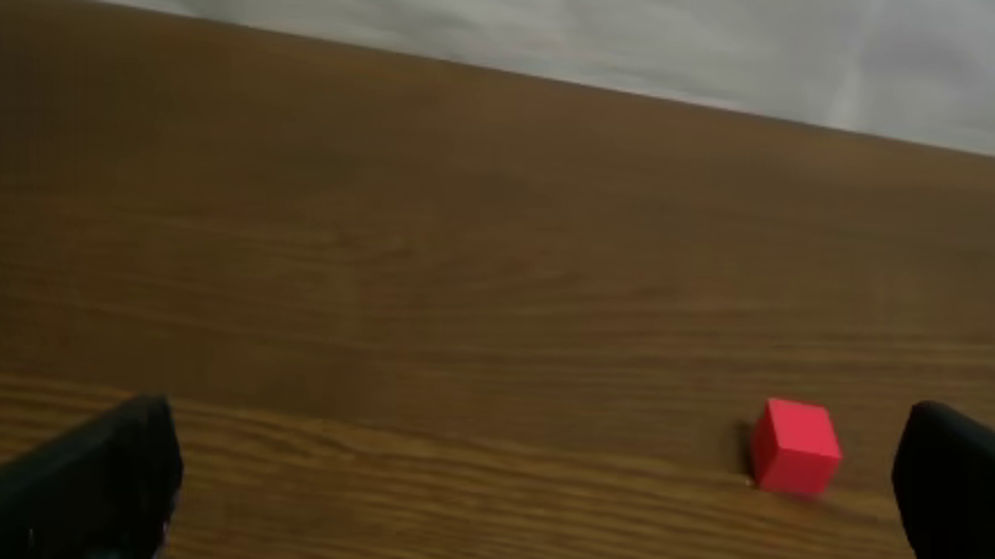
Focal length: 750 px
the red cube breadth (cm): 3.5
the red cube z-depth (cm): 29.9
